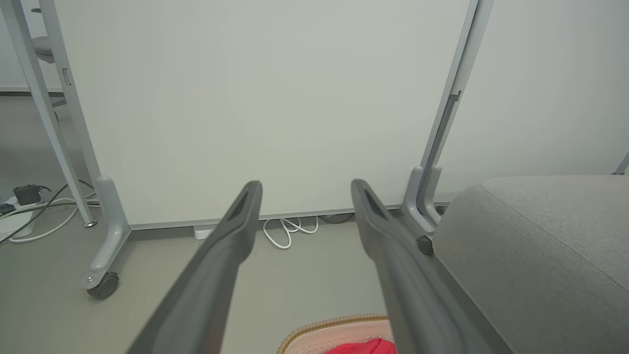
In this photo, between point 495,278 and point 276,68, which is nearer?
point 495,278

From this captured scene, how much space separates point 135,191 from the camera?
65.7 cm

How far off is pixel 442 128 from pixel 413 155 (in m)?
0.127

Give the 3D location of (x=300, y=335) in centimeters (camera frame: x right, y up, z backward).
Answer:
(-2.4, -28.1, -40.1)

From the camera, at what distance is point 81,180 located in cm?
75.8

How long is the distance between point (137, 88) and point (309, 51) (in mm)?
418

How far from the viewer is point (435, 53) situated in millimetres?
670

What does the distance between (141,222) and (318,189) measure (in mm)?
549

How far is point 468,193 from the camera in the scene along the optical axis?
1.895ft

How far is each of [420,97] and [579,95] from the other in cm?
67.5

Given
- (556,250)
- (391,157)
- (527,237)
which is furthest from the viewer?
(391,157)

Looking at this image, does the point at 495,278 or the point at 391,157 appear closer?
the point at 495,278

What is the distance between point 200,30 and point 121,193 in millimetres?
492

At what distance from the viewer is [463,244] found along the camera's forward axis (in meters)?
0.552

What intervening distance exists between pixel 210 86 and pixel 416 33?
21.87 inches

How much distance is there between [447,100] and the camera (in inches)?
29.57

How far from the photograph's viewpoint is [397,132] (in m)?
0.763

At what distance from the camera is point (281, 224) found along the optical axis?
87.5 cm

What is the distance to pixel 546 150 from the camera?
0.945 meters

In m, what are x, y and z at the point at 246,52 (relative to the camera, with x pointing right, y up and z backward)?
(-0.161, 0.279, -0.564)

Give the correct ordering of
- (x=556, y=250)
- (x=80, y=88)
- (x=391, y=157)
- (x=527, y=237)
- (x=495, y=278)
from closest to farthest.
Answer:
1. (x=556, y=250)
2. (x=527, y=237)
3. (x=495, y=278)
4. (x=80, y=88)
5. (x=391, y=157)

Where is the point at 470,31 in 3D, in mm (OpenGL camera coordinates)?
(445, 398, -669)

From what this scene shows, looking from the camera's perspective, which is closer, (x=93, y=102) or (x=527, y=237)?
(x=527, y=237)
